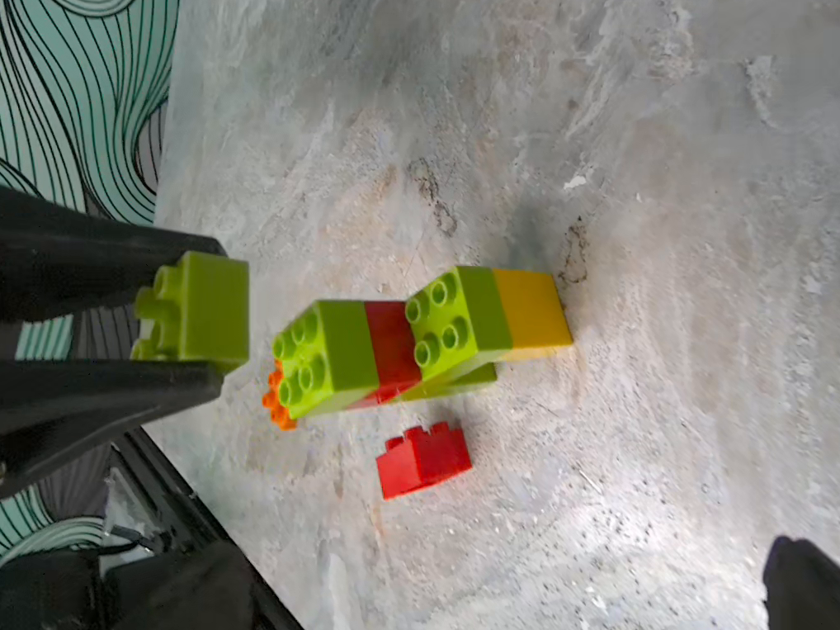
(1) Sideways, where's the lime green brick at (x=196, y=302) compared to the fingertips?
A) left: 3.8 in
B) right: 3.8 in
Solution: A
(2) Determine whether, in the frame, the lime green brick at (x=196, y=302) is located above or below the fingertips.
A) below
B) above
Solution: B
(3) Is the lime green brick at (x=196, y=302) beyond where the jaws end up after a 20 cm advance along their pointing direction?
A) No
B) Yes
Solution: A
